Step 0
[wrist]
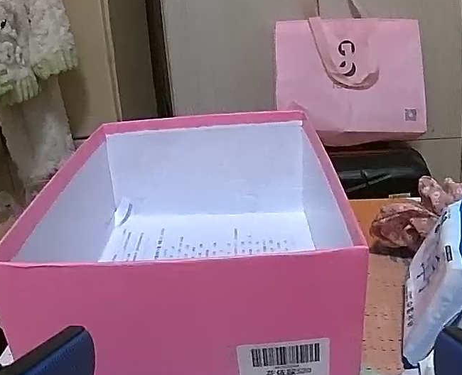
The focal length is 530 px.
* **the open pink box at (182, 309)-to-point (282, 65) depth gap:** 33.0 inches
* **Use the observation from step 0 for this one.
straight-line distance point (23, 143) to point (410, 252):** 42.9 inches
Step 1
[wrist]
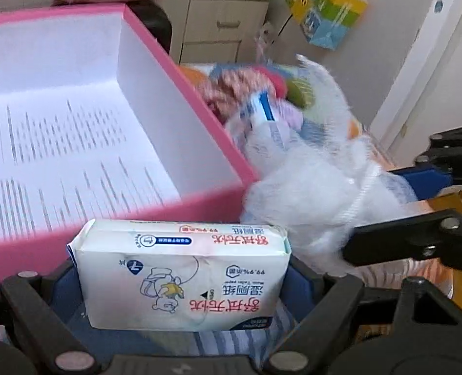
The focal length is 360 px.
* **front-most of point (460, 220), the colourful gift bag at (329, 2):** Point (460, 220)
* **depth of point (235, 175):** 9.8 inches
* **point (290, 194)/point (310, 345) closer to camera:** Point (310, 345)
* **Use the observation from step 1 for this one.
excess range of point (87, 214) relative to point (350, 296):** 8.1 inches
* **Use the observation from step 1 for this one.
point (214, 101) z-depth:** 15.5 inches
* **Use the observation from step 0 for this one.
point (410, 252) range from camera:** 18.1 inches
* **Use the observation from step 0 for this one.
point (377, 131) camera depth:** 42.2 inches
